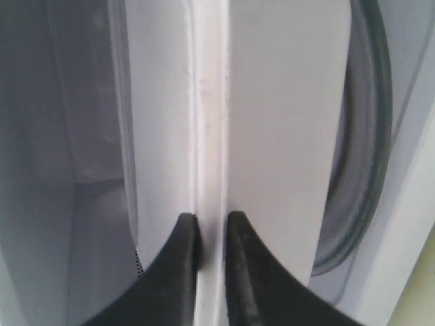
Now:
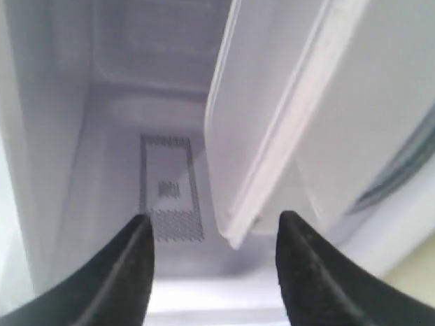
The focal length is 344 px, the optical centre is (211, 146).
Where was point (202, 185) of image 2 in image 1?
hidden
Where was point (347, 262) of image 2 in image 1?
on the gripper
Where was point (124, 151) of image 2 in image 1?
[119, 242]
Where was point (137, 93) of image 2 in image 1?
[122, 182]
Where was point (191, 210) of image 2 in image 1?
hidden
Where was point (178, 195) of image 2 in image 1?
hidden
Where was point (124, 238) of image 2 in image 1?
on the gripper
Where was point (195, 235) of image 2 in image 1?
hidden
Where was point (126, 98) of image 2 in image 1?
[113, 189]
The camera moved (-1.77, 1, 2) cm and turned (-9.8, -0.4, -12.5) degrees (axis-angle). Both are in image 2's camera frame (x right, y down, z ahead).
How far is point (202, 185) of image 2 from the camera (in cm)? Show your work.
Match in image 1: hidden, so can't triangulate
Estimated depth ~ 34.1 cm
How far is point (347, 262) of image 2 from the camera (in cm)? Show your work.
Match in image 1: it moves with the camera, so can't triangulate
Estimated depth ~ 8.5 cm
